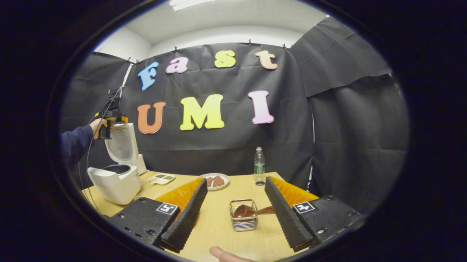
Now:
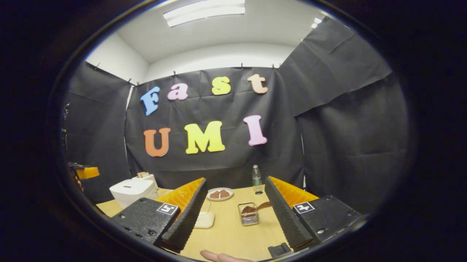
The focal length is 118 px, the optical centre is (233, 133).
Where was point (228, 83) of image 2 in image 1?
[233, 56]
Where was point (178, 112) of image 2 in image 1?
[175, 85]
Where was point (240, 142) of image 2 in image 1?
[242, 119]
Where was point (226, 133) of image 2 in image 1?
[227, 108]
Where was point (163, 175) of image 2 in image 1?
[154, 154]
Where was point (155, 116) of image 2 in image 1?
[151, 90]
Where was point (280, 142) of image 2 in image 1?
[289, 123]
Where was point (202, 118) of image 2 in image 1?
[201, 91]
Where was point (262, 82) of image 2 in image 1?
[271, 58]
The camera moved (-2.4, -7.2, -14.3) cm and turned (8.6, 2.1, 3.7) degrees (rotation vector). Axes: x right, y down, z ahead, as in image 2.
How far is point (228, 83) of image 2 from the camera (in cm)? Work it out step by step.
Match in image 1: (233, 56)
Lens distortion: too large to triangulate
Estimated depth ≈ 110.7 cm
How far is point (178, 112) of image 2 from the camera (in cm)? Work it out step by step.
Match in image 1: (175, 85)
Lens distortion: too large to triangulate
Estimated depth ≈ 101.5 cm
